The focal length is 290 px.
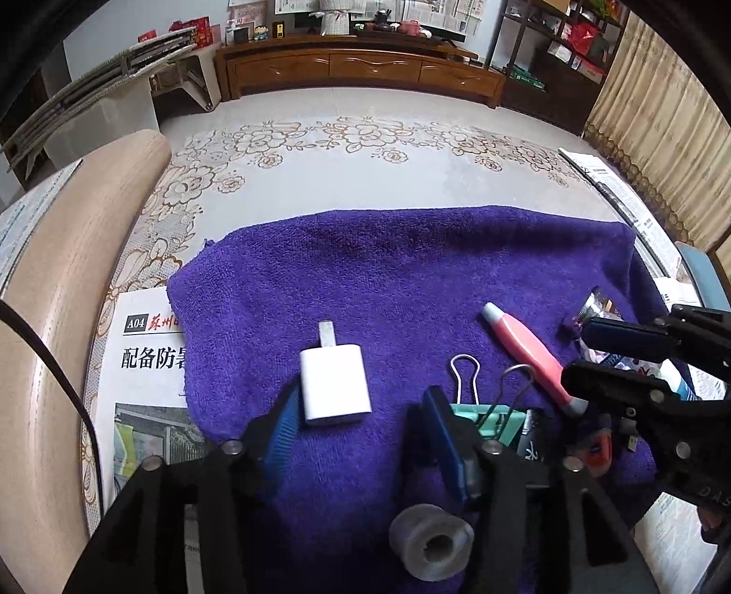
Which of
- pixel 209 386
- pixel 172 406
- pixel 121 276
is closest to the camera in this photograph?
pixel 209 386

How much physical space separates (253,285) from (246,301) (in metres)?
0.01

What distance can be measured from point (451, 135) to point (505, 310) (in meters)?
0.24

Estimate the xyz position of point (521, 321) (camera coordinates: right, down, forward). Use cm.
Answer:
(9.5, 1.3, 15.7)

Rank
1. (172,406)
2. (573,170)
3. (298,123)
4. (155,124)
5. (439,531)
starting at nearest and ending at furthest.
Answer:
1. (439,531)
2. (172,406)
3. (298,123)
4. (573,170)
5. (155,124)

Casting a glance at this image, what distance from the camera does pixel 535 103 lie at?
159.0cm

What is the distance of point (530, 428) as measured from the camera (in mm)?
112

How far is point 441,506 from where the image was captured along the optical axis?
0.10 meters

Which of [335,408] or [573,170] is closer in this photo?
[335,408]

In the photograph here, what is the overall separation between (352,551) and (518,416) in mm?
98

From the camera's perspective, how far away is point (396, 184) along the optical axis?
224 mm

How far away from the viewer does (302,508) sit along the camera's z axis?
0.10m

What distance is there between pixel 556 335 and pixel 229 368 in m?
0.18

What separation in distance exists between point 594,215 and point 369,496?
0.37 meters

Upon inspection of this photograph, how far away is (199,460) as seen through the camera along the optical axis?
68 mm

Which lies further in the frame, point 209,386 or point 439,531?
point 209,386

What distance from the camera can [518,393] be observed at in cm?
13.3

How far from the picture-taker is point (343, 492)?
10.3 cm

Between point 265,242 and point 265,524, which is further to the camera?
point 265,242

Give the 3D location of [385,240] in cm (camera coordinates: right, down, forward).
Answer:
(1.1, -3.0, 15.1)

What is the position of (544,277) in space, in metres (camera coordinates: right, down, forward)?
(0.131, -0.017, 0.180)

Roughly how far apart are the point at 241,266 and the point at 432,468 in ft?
0.43

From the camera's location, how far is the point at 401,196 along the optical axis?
21.6 centimetres
